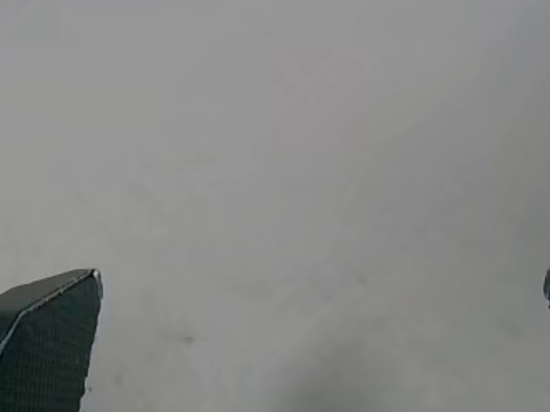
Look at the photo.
Given 9.3 centimetres, is the surface at (253, 394) nearer the camera than that? Reply YES or NO.
NO
Roughly how far is the surface at (253, 394) from the surface at (9, 374) in the actual scene in centimeters? A rough figure will do. Say it as you would aloud.
eight centimetres
What distance is there between the surface at (250, 245) and the surface at (338, 343) in centimeters? A rough figure will do. Say it as you would aloud.
four centimetres
